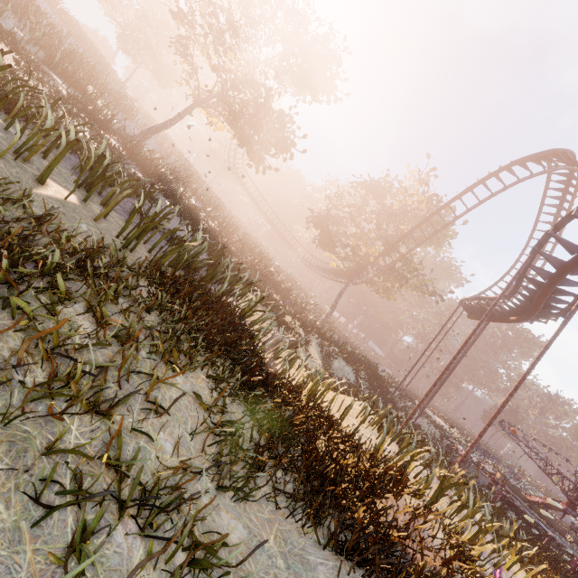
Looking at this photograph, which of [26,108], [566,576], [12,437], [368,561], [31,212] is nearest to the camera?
[12,437]

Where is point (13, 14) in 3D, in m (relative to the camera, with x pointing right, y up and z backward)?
(-16.21, 16.11, -16.98)

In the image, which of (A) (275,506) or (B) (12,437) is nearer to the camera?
(B) (12,437)

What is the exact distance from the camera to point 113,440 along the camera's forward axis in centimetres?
215

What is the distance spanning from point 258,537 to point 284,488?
0.96 m

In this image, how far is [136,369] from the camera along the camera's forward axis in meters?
2.89

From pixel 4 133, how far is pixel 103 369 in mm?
5965

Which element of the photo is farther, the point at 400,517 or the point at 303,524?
the point at 400,517

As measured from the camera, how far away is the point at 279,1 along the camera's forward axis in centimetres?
1747

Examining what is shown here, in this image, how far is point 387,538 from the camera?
425 cm

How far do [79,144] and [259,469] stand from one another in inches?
364

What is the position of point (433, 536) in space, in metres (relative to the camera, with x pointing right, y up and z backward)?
(2.45, -4.21, -4.91)

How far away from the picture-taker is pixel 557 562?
12.0m

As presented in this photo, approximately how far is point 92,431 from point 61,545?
2.13 feet

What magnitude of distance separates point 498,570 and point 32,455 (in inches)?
280

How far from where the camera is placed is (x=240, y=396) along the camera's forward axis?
4730mm

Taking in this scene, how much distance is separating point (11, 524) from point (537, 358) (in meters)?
13.9

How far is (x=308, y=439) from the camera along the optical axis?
577cm

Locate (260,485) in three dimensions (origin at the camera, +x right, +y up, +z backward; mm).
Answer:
(-383, -2647, -3895)

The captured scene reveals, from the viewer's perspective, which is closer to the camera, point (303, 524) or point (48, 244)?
point (48, 244)

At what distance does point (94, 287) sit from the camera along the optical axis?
3268 mm

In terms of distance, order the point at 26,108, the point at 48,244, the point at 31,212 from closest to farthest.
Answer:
1. the point at 48,244
2. the point at 31,212
3. the point at 26,108

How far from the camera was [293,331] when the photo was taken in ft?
52.6
